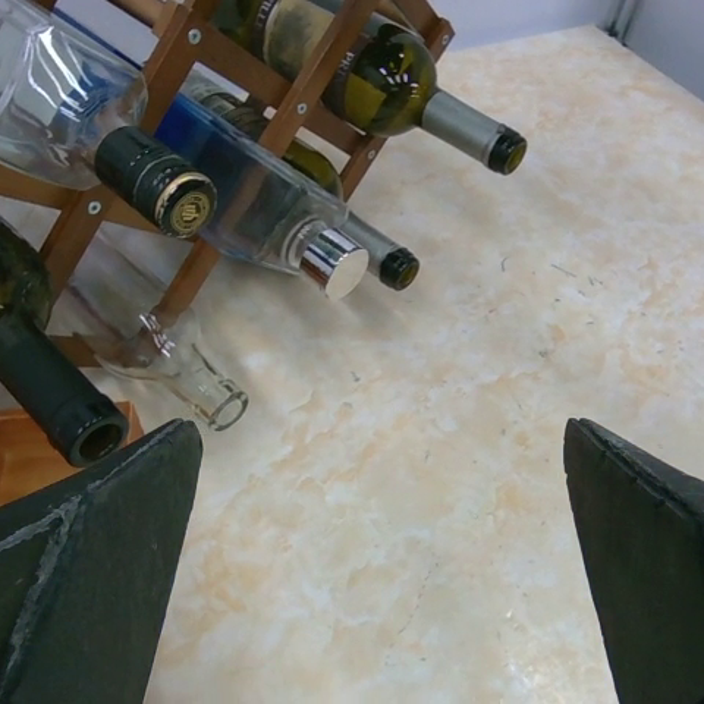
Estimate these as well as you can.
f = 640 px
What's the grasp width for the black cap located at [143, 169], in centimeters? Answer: 2.7 cm
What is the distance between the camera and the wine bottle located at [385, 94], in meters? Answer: 0.432 m
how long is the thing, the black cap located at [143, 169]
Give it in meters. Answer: 0.054 m
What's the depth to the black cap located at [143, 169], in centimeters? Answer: 25.1 cm
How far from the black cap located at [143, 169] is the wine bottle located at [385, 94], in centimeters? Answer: 23.0 cm
